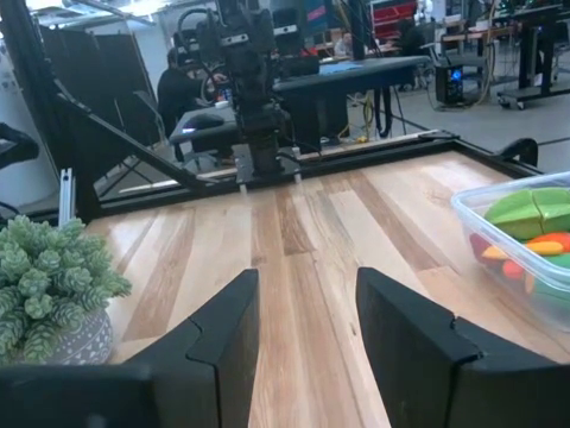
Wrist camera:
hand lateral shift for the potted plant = left by 192 mm
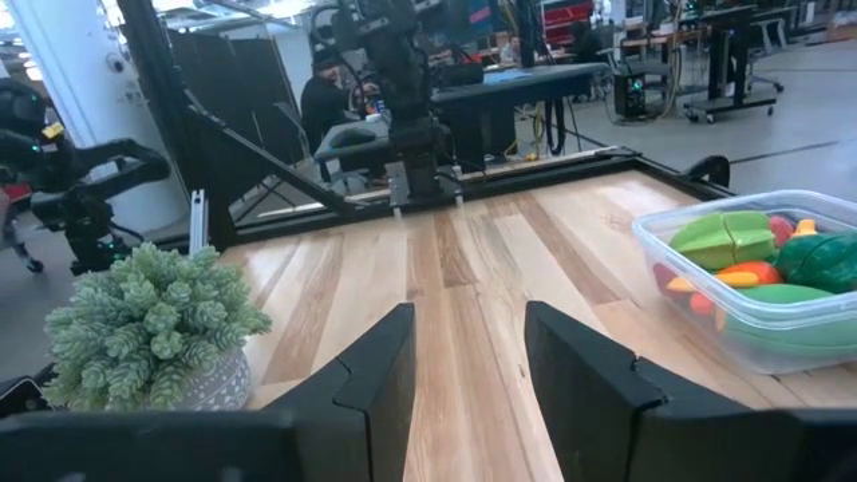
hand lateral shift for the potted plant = left by 190 mm
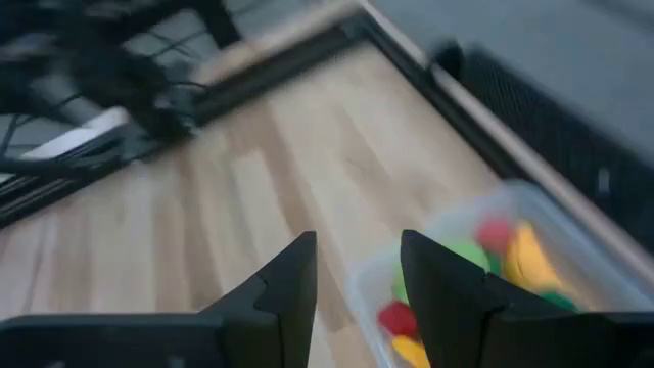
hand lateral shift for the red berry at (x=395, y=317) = right by 43 mm
